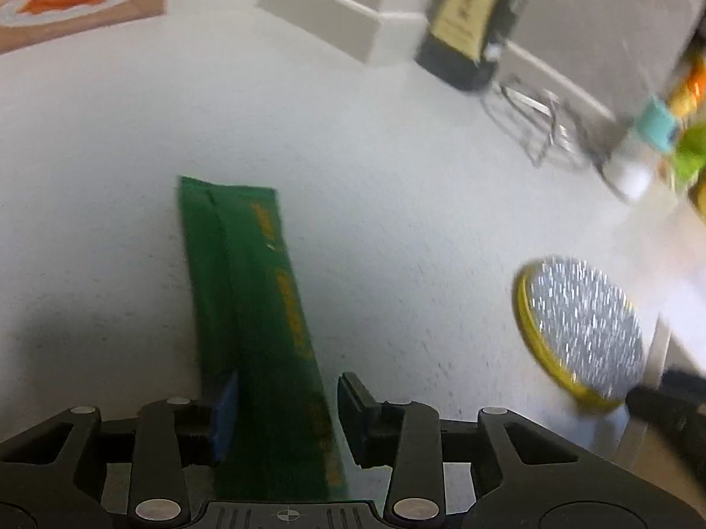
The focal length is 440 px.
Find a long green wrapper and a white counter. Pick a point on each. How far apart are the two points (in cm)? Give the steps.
Long green wrapper: pixel (244, 272), depth ~ 21.0 cm
White counter: pixel (51, 213), depth ~ 21.5 cm
Difference in the image plane ~ 11.5 cm
Depth difference = 21.5 - 21.0 = 0.5 cm
Distance = sqrt(difference in the image plane**2 + depth difference**2) = sqrt(11.5**2 + 0.5**2) = 11.5 cm
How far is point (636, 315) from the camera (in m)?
0.251
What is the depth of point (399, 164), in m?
0.306
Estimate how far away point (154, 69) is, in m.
0.332
